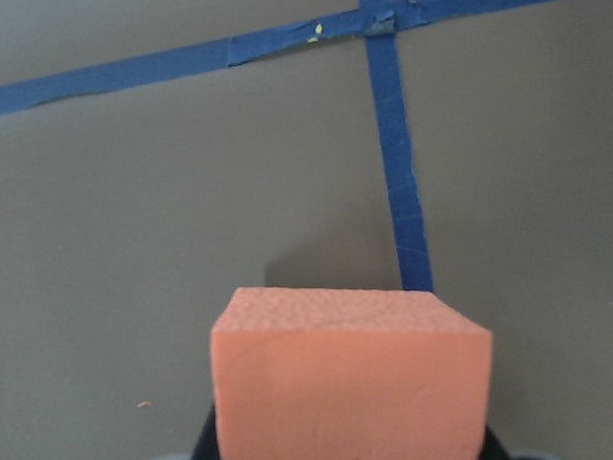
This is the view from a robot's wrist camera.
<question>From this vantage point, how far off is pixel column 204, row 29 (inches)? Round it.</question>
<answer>7 in.</answer>
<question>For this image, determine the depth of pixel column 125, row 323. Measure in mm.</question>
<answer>196 mm.</answer>
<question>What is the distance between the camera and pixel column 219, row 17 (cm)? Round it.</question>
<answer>19 cm.</answer>
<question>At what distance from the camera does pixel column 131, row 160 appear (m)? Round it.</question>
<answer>0.19 m.</answer>
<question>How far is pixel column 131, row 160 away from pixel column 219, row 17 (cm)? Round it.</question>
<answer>6 cm.</answer>
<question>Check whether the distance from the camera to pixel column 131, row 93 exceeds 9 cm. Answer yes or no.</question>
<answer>Yes.</answer>
